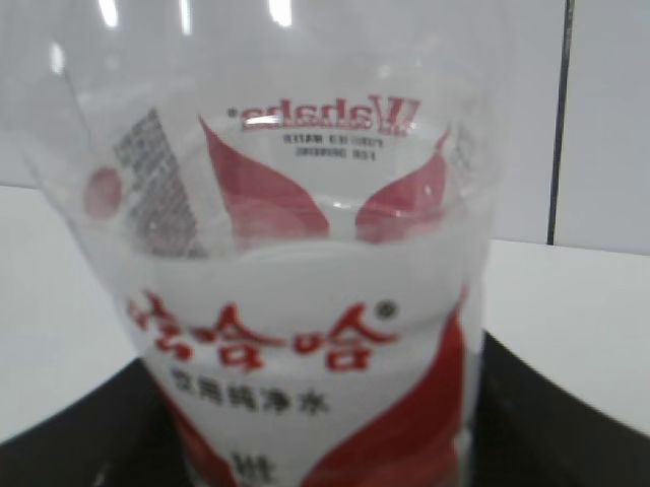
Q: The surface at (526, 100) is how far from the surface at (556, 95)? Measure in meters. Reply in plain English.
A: The distance is about 0.015 m.
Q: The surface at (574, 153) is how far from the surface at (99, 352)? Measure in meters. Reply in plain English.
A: The distance is about 0.278 m.
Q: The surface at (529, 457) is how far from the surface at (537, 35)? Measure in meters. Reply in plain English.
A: The distance is about 0.250 m.
